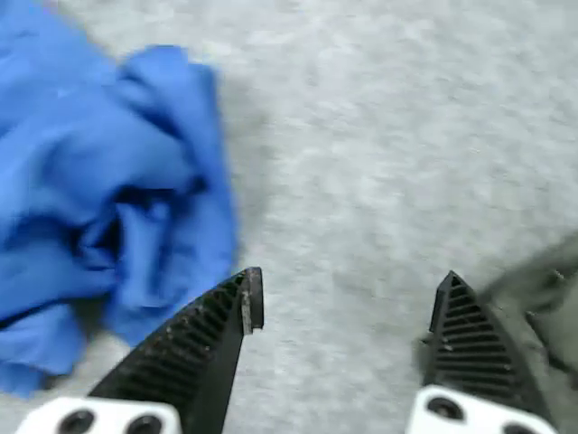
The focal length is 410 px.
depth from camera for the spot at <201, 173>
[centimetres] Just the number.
18.7
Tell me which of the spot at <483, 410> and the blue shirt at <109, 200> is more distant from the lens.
blue shirt at <109, 200>
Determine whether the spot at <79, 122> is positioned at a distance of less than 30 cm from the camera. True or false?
True
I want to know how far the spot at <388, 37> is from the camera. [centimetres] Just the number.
21.9
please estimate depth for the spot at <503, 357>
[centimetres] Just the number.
8.5
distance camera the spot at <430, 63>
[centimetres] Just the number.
22.0
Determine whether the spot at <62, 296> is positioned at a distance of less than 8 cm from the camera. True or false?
False
